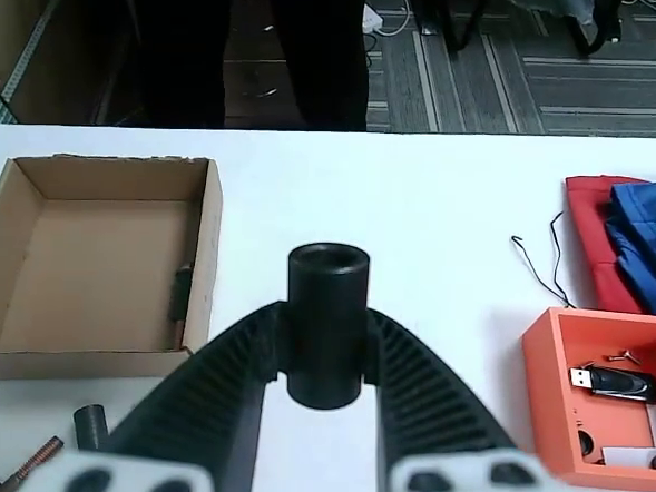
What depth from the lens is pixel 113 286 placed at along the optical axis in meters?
0.375

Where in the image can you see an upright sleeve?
(330, 283)

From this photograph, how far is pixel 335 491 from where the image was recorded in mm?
307

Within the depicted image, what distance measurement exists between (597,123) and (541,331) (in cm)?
123.9

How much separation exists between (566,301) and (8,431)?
1.294ft

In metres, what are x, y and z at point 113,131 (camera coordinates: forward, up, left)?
(0.456, 0.102, 0.192)

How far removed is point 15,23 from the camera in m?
1.123

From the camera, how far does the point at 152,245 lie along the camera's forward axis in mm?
394

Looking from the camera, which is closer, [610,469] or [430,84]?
[610,469]

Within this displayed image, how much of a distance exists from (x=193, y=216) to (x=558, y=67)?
4.592ft

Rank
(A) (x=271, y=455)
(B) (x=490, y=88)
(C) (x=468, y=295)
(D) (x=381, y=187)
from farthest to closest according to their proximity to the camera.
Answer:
1. (B) (x=490, y=88)
2. (D) (x=381, y=187)
3. (C) (x=468, y=295)
4. (A) (x=271, y=455)

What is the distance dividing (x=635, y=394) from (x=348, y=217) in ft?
0.784

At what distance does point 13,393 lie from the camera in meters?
0.336

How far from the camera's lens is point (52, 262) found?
0.385 metres

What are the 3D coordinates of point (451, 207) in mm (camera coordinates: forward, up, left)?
(419, 32, -104)

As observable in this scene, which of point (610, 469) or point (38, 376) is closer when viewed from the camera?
point (610, 469)

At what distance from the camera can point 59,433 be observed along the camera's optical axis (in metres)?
0.323

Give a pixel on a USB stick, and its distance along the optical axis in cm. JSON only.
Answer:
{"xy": [612, 380], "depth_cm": 33.0}

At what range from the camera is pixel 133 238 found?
0.396 m
